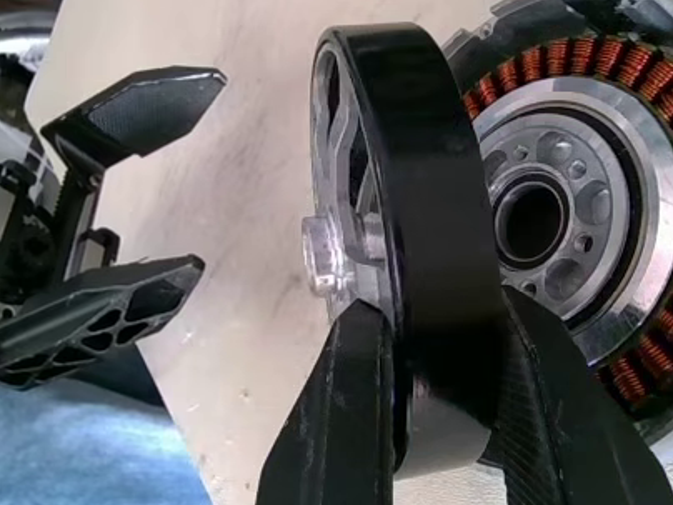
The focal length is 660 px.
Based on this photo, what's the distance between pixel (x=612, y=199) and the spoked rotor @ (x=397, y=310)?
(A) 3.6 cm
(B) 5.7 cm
B
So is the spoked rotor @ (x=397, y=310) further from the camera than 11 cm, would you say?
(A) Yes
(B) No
B
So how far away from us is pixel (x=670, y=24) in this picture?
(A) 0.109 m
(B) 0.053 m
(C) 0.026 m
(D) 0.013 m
A
